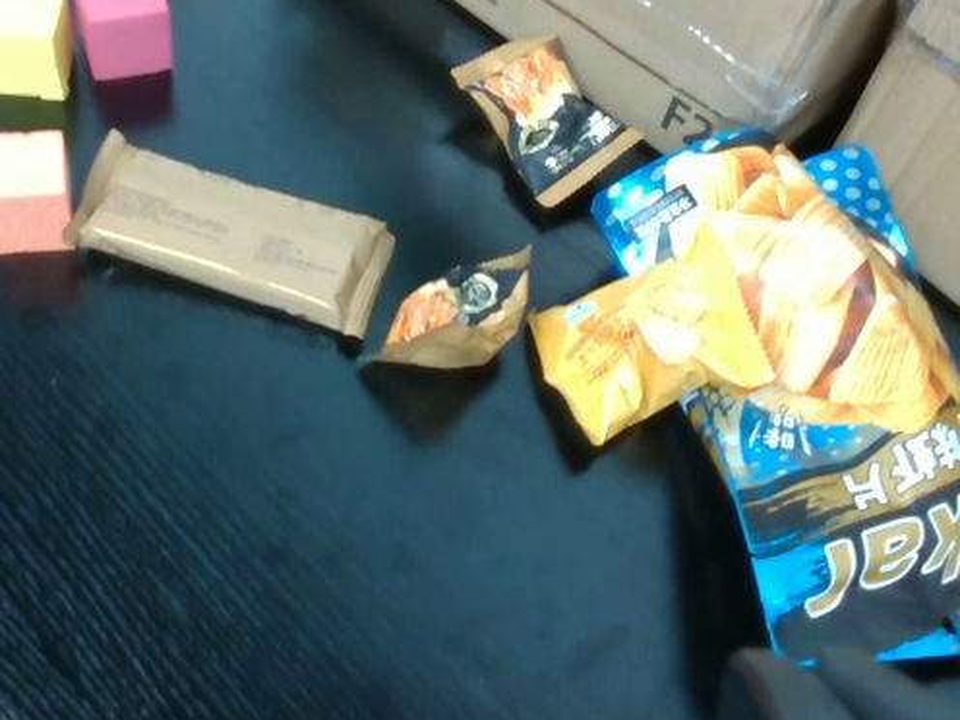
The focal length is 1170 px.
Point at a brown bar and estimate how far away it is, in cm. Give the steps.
Position in the image: (235, 237)
Opposite edges: (85, 185), (380, 285)
Apparent size = sqrt((380 - 85)^2 + (285 - 185)^2) = 311 px
True size ≈ 13.4 cm
Distance = focal length * true size / apparent size = 1170 * 13.4 / 311 = 50.4 cm
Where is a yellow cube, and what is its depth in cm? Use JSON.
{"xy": [26, 31], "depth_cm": 52.6}
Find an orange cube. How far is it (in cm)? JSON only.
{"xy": [22, 184], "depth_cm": 48.4}
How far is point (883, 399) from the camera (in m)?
0.442
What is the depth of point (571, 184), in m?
0.541
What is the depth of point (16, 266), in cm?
49.9
